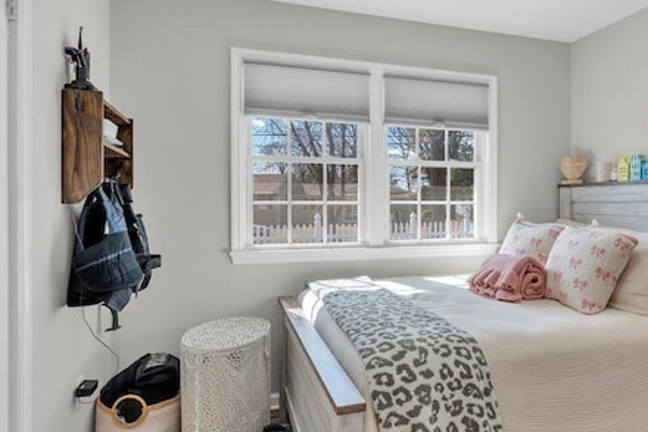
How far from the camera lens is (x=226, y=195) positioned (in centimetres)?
282

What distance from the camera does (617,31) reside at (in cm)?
280

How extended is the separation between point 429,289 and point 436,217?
2.95 ft

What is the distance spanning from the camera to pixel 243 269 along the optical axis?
2.84 m

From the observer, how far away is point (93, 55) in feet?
7.71

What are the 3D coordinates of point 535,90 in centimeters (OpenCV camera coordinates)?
(175, -104, 323)

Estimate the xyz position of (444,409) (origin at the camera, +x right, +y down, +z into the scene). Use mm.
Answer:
(421, 666, 1428)

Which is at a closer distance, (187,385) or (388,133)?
(187,385)

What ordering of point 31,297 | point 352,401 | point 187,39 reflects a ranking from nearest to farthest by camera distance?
1. point 352,401
2. point 31,297
3. point 187,39

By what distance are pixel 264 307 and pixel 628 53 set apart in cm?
314

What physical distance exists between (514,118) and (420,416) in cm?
262

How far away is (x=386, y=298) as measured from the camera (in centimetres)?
215

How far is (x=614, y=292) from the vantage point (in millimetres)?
2004

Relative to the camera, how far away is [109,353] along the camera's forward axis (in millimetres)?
2654

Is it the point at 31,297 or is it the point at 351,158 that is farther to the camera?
the point at 351,158

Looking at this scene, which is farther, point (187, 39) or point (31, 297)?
point (187, 39)

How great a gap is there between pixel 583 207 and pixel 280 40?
8.50ft

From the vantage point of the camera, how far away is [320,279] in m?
2.94

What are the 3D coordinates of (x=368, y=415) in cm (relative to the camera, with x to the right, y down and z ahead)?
(16, 66, 141)

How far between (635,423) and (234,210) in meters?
2.39

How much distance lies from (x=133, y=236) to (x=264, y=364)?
3.10 ft

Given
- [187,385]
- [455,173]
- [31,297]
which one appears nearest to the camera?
[31,297]

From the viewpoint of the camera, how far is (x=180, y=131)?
276cm
